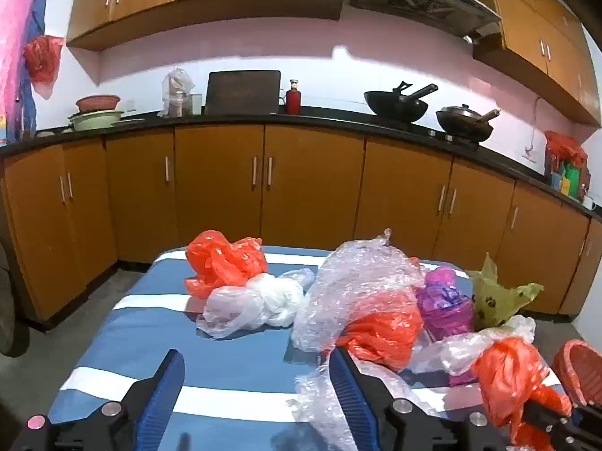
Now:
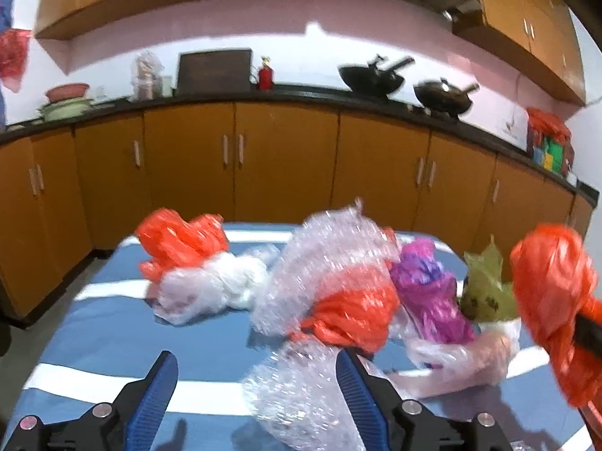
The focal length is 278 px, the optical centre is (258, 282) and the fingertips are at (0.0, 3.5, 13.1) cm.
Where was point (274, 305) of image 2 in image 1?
[313, 324]
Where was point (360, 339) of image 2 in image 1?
[389, 357]
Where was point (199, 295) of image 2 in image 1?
[241, 312]
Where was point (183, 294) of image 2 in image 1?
[227, 310]
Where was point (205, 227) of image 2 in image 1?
[247, 249]
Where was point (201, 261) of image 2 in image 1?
[245, 280]
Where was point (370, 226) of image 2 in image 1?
[398, 255]
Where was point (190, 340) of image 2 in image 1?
[230, 353]
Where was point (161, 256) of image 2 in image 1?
[208, 273]
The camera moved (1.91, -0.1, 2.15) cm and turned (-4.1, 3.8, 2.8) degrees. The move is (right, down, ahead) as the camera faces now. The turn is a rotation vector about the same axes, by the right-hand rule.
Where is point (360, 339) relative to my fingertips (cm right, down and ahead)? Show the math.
Match in image 1: (389, 357)
Lens distortion: too large to triangulate
Estimated depth ≈ 17.7 cm
Right of the camera ≈ 7.0 cm
Down from the camera ≈ 3.9 cm
Offset = (right, down, depth) − fingertips = (7.0, 3.9, 17.7) − (0.0, 3.5, 13.1) = (7.0, 0.4, 4.6) cm
Between the fingers? no
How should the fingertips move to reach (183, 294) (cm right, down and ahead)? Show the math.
Match in image 1: (227, 310)
Lens distortion: too large to triangulate
Estimated depth ≈ 22.6 cm
Right of the camera ≈ -6.2 cm
Down from the camera ≈ 1.1 cm
Offset = (right, down, depth) − fingertips = (-6.2, 1.1, 22.6) − (0.0, 3.5, 13.1) = (-6.2, -2.4, 9.5) cm
Between the fingers? no
